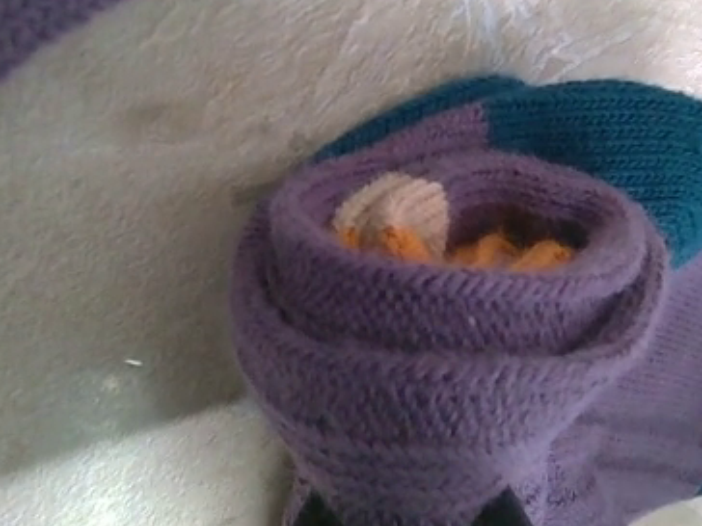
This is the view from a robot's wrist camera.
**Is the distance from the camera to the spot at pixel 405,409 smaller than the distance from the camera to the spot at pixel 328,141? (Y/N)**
Y

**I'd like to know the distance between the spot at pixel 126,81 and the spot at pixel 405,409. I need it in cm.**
4.0 centimetres

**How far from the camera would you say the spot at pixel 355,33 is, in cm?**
8.4 centimetres

